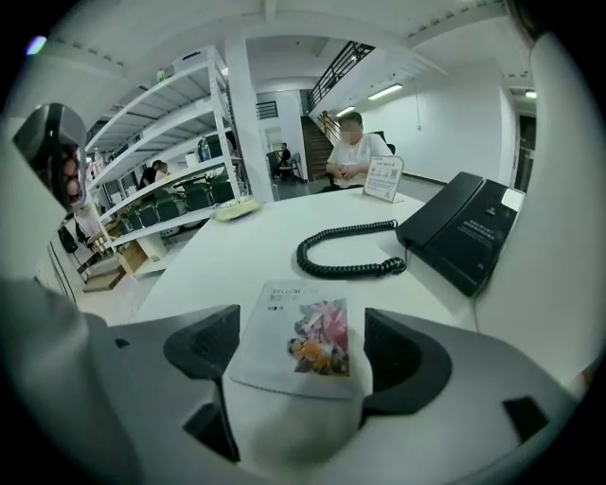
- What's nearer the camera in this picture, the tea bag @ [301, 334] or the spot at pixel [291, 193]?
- the tea bag @ [301, 334]
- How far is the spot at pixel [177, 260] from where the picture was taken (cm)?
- 22.7 cm
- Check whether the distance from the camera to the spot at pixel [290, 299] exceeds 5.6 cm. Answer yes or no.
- yes
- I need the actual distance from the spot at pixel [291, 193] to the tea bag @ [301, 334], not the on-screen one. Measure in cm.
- 302.6 cm
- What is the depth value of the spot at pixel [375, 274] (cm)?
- 13.7 cm
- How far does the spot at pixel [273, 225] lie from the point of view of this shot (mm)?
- 294 mm
